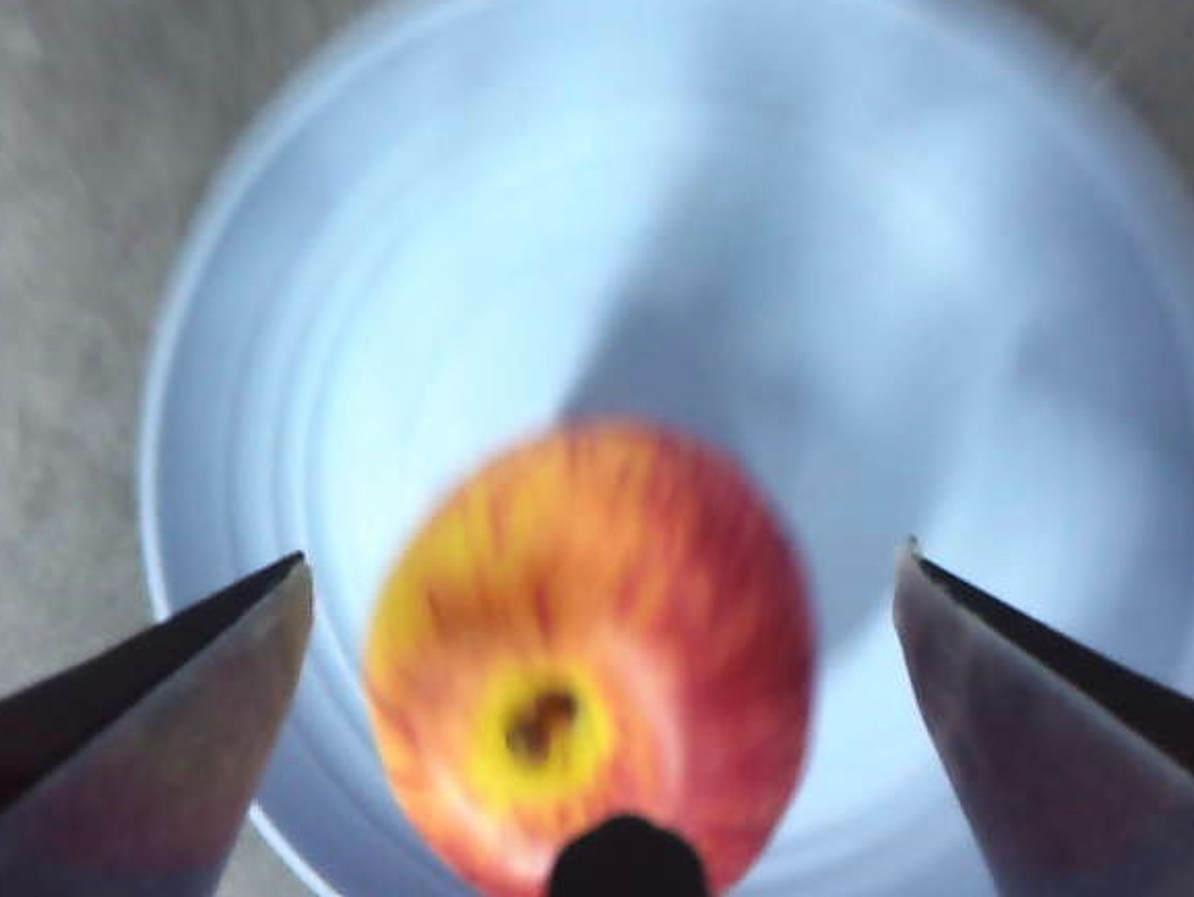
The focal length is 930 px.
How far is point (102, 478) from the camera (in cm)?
21.5
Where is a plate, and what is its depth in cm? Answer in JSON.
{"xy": [763, 218], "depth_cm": 17.8}
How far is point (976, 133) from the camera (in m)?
0.168
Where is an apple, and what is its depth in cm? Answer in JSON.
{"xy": [598, 650], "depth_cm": 12.9}
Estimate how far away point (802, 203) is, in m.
0.176
